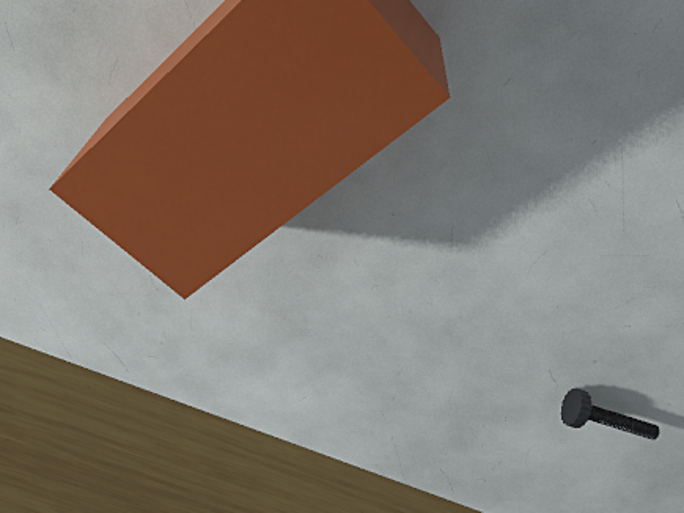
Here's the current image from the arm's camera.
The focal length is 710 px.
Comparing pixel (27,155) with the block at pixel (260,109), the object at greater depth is pixel (27,155).
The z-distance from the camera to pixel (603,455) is 388 mm.
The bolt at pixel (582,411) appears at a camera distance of 346 mm.
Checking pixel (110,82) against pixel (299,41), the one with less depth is pixel (299,41).
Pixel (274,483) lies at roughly 768 mm from the camera.
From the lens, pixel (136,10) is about 264 mm away.
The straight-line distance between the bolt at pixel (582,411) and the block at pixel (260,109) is 224 mm.
